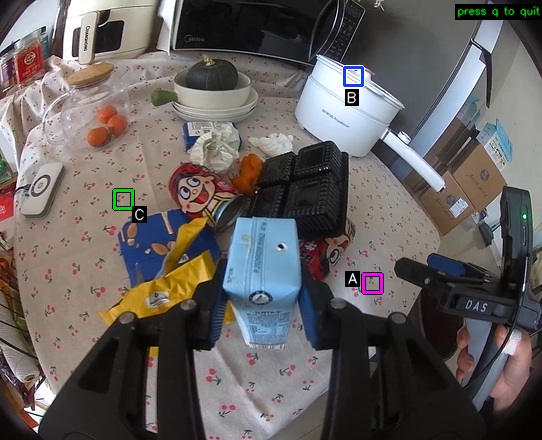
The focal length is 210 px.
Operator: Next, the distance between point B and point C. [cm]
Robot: approximately 42.8 cm
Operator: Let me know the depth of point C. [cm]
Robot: approximately 22.6 cm
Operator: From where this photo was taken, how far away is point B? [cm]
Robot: approximately 29.9 cm
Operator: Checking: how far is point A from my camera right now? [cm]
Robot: approximately 24.9 cm
